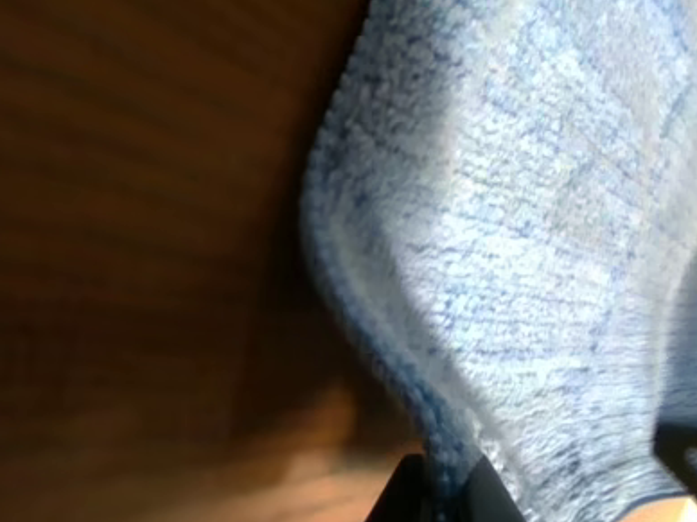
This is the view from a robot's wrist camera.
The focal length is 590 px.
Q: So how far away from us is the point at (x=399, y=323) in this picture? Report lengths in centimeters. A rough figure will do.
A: about 11cm
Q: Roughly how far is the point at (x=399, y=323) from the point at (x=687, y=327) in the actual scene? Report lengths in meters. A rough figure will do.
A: about 0.21m
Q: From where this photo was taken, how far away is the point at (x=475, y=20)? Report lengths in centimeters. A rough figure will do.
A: about 10cm
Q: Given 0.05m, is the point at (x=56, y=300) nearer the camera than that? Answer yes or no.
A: no
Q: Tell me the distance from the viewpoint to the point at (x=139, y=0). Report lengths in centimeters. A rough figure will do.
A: about 7cm
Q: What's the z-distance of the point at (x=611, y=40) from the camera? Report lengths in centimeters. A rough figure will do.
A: about 14cm
